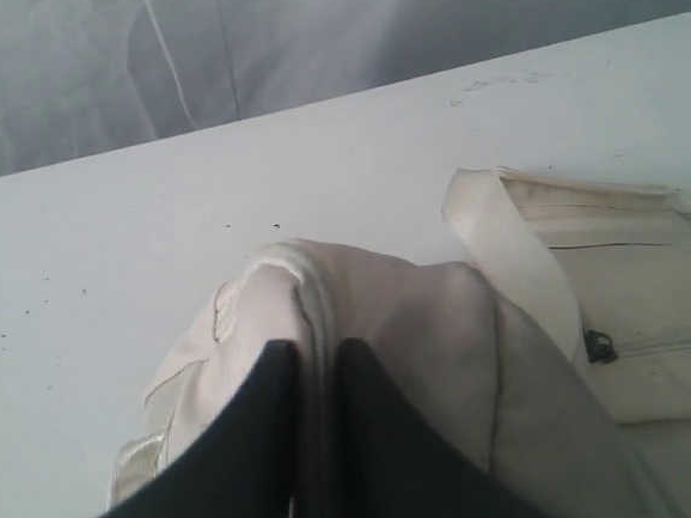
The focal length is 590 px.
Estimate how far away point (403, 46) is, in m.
0.55
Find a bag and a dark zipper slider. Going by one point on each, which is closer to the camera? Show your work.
Bag: at (591, 257), depth ≈ 32.8 cm
Dark zipper slider: at (599, 346), depth ≈ 29.5 cm
Compare the depths: 29.5 < 32.8
Answer: dark zipper slider
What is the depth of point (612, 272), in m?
0.32
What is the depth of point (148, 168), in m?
0.45
